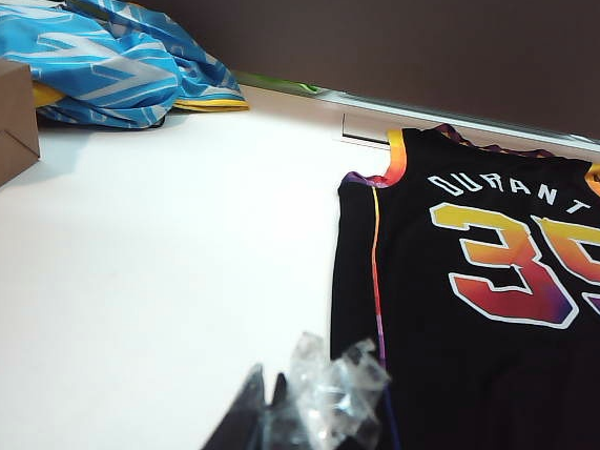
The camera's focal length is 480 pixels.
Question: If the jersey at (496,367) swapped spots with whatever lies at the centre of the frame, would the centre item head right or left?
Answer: right

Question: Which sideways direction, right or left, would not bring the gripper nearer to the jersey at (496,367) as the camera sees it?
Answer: left

